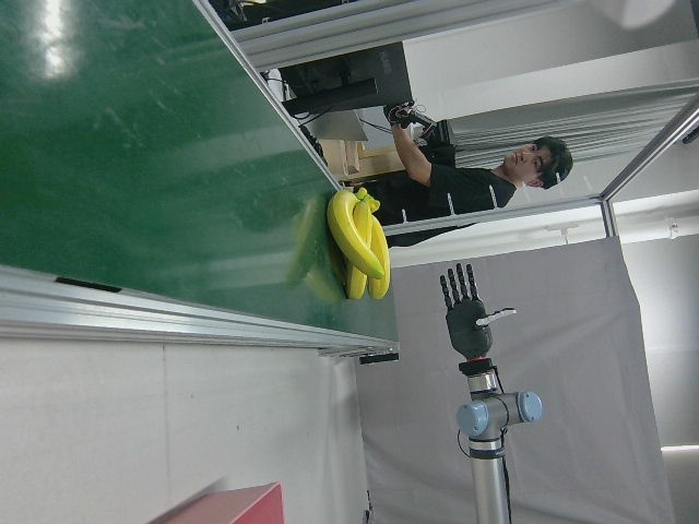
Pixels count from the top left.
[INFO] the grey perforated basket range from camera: Not visible
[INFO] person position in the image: (459, 186)
